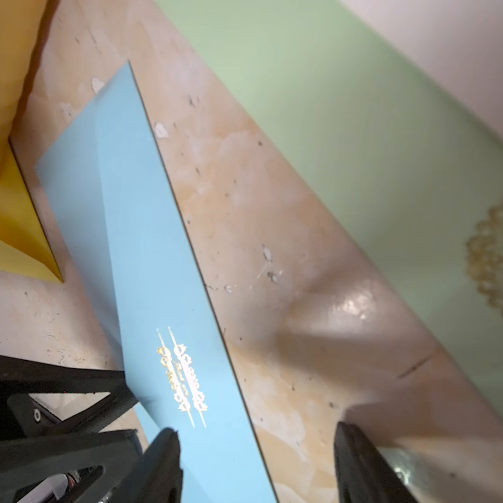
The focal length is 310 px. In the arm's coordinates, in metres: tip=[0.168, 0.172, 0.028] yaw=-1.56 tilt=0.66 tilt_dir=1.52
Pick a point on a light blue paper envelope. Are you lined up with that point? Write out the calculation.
Light blue paper envelope: pixel (101, 168)
Going straight down, the gripper lands at: (294, 402)
Offset right in the picture ≈ -0.099 m
Offset up in the picture ≈ 0.065 m
Picture right, in the arm's axes = (cos(yaw), sin(yaw)) = (cos(-1.56), sin(-1.56)) = (0.011, -1.000)
Picture up, in the arm's axes = (-sin(yaw), cos(yaw)) = (1.000, 0.011)
Move = offset right · picture right + offset up · picture up = -0.099 · (0.011, -1.000) + 0.065 · (1.000, 0.011) = (0.064, 0.100) m
New position = tip + move = (0.168, 0.172) + (0.064, 0.100) = (0.232, 0.272) m
Length of the move = √(0.064² + 0.100²) = 0.119 m
Lined up (within 0.02 m)? 0.119 ≥ 0.02, so no
